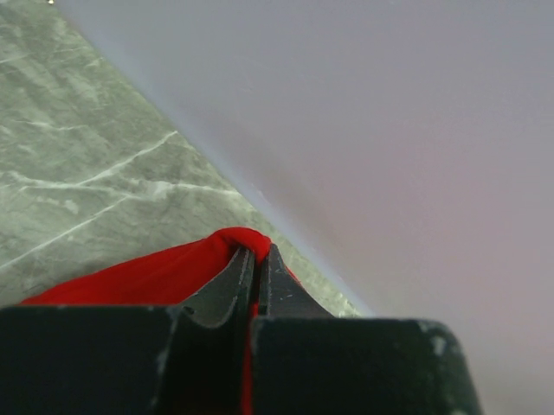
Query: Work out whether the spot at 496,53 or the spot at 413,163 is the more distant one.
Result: The spot at 413,163
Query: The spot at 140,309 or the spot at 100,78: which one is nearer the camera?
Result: The spot at 140,309
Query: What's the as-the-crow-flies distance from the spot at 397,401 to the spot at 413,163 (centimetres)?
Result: 18.5 centimetres
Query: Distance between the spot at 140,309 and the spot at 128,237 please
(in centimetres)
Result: 19.8 centimetres
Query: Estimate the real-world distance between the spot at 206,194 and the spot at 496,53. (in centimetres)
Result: 19.3 centimetres
